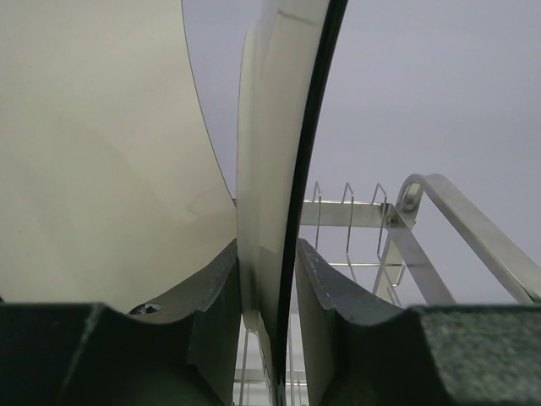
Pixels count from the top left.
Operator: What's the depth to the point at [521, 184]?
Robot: 55.1 centimetres
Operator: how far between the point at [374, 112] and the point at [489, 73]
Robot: 17.0 centimetres
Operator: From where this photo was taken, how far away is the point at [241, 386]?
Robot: 47.8 centimetres
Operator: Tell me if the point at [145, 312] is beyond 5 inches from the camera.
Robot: no
